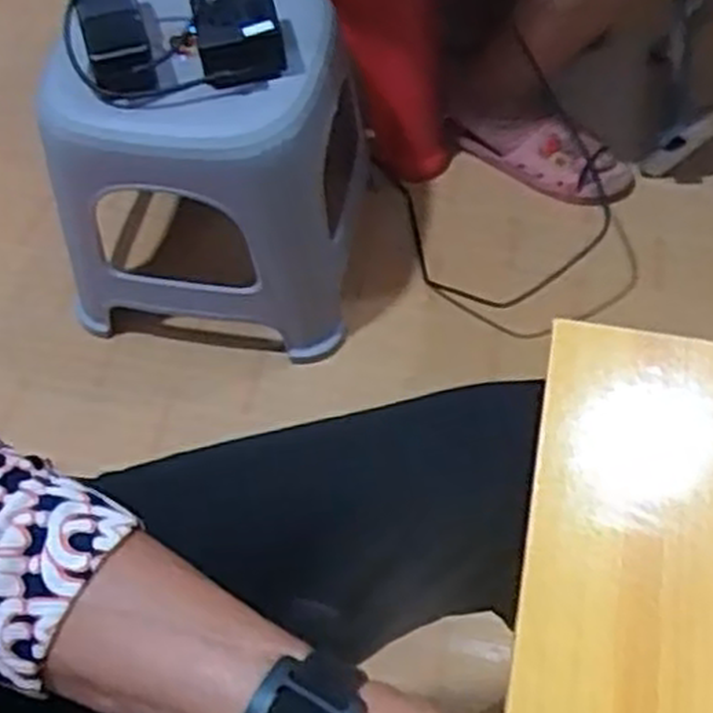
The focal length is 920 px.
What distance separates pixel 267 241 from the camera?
2.932ft

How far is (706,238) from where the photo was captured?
1090mm

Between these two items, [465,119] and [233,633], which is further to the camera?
[465,119]

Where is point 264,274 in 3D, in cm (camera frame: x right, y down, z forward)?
(-9.2, -8.3, 92.8)

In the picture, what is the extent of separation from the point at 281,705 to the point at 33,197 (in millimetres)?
998

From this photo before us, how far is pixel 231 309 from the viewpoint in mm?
970

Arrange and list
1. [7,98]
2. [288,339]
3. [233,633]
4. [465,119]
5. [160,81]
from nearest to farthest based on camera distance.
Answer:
[233,633], [160,81], [288,339], [465,119], [7,98]

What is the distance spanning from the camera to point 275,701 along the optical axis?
31.9 cm

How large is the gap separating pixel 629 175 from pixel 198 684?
96.2cm

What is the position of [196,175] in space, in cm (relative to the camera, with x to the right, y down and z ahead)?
(-14.5, -16.4, 83.2)

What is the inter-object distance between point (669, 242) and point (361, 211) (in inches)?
14.69

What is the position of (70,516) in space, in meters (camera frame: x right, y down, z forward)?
(-0.107, 0.060, 0.349)

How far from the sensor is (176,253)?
1.078 meters

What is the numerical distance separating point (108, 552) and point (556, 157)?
886mm

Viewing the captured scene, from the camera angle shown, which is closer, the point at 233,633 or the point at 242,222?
the point at 233,633

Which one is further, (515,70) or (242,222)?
(515,70)

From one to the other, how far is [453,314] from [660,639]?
66.9cm

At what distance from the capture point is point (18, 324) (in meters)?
1.056

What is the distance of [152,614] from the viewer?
335 mm

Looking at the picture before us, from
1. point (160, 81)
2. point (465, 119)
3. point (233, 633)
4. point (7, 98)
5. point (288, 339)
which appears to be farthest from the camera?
point (7, 98)

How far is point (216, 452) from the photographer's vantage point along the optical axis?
483mm

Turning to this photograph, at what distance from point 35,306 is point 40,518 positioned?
2.555ft

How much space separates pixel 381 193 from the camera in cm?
115.7
